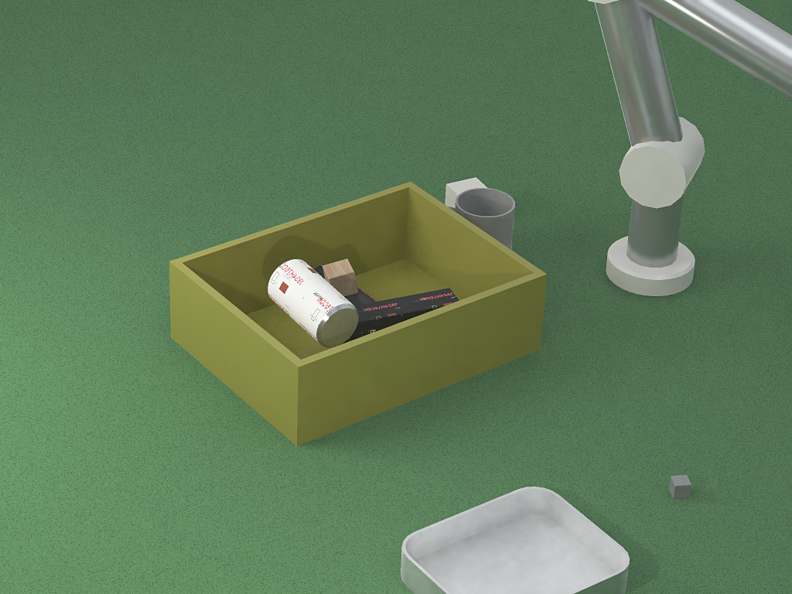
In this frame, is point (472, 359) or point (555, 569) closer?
point (555, 569)

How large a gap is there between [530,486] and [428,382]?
27.7 centimetres

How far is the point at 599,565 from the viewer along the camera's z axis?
8.481 ft

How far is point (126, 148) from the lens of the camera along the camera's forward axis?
341.4cm

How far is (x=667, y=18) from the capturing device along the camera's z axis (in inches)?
114.78

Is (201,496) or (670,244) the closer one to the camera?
(201,496)

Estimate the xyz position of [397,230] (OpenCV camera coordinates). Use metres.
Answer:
(0.003, -0.095, 3.126)

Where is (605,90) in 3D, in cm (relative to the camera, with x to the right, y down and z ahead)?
(34.8, -34.4, 365.1)

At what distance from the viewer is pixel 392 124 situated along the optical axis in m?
3.519

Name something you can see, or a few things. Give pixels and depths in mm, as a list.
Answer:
- can (312,303): 2814 mm
- tray (515,551): 2602 mm

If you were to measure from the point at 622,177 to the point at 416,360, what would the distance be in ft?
1.398

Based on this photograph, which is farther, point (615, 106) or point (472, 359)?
point (615, 106)

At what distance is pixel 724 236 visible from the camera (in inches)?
128.22

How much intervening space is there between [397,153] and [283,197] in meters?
0.229

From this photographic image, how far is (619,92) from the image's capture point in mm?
2999

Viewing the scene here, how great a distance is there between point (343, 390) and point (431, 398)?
0.148 m

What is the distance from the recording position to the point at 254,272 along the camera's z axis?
2.992 metres

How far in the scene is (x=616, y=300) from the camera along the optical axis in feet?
10.146
